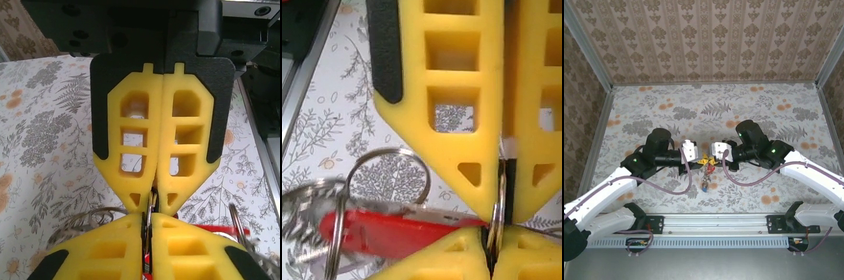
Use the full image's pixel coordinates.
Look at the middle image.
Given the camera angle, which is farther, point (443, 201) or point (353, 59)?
point (353, 59)

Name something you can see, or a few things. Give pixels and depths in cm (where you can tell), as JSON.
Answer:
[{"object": "keyring", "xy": [500, 186]}, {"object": "red tag", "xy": [401, 227], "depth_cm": 10.8}]

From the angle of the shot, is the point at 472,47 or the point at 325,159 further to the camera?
the point at 325,159

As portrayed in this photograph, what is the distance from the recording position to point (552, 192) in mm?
82

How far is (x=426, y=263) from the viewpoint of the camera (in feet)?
0.250

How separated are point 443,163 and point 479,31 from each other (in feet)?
0.094

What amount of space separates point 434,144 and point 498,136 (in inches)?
0.52

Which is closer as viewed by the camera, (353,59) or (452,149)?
(452,149)

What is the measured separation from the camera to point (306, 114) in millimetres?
344

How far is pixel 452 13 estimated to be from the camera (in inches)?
3.42

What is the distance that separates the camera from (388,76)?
0.076m

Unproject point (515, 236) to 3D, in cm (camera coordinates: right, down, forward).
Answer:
(2.1, 2.2, 8.4)

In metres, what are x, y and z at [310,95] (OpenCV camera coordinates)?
(-0.098, -0.041, 0.352)

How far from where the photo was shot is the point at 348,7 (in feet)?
1.310

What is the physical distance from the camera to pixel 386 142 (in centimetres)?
33.7

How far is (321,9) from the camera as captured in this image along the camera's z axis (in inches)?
15.23

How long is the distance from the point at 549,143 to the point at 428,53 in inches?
1.27

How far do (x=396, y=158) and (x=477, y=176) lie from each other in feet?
0.820
